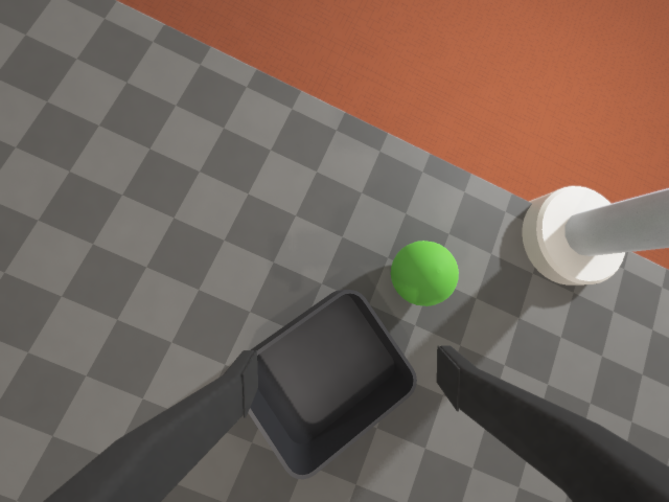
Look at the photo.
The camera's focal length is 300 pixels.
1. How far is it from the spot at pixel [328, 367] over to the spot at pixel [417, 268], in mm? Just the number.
106
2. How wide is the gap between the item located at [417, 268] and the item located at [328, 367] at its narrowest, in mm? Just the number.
27
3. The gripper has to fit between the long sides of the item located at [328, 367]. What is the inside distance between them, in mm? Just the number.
81
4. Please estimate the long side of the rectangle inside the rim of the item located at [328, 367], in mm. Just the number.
100
